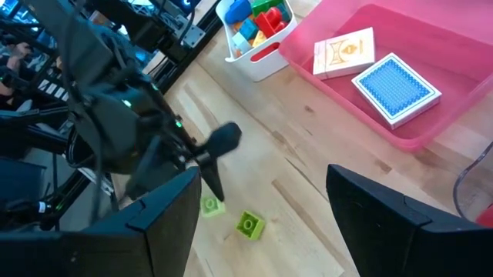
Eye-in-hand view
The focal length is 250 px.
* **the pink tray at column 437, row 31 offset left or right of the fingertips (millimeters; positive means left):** -258
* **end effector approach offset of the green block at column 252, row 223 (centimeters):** 20.5
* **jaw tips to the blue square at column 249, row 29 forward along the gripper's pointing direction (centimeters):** 43.5
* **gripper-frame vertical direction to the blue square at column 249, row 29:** up
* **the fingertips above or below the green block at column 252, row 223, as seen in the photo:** above
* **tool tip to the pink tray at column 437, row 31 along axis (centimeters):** 28.3
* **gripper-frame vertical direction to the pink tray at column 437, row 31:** up
